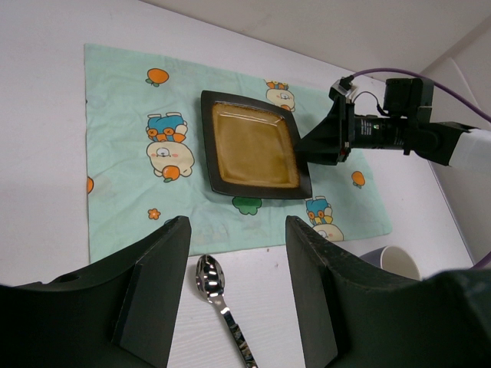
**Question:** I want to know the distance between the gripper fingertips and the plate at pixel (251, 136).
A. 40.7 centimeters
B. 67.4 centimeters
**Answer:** A.

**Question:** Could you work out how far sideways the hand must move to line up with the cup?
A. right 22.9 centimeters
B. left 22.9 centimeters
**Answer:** A.

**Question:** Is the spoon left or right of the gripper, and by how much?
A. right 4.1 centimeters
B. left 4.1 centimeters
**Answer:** B.

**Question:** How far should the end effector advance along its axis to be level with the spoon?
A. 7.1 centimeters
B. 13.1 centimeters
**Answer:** A.

